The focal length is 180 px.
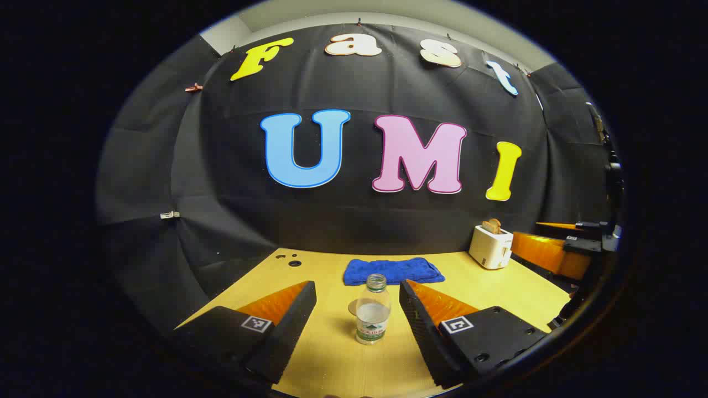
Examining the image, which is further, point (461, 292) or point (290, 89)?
point (290, 89)

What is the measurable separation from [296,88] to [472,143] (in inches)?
28.94

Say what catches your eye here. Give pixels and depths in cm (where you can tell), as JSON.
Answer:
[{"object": "white toaster", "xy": [490, 247], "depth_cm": 49.7}, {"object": "folded blue towel", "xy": [392, 271], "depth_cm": 54.2}, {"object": "table", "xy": [332, 359]}, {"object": "small clear water bottle", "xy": [372, 309]}]

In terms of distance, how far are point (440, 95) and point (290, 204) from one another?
0.764 m

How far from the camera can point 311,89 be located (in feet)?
1.707

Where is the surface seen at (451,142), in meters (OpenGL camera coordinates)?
(0.364, 0.248, -0.551)

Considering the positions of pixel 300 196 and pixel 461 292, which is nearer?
pixel 461 292

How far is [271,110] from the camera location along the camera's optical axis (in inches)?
21.16

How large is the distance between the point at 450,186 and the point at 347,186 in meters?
0.385

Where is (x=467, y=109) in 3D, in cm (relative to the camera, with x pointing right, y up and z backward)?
(46.6, 42.6, -51.6)

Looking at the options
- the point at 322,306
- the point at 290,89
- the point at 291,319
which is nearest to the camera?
the point at 291,319

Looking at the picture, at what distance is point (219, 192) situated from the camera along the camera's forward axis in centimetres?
58.9

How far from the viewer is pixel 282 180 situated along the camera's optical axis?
0.585 m

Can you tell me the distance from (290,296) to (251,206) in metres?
0.625

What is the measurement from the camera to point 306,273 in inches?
21.73

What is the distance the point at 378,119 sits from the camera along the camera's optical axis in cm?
54.5

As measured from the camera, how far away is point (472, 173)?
1.896ft

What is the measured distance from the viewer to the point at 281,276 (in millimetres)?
524
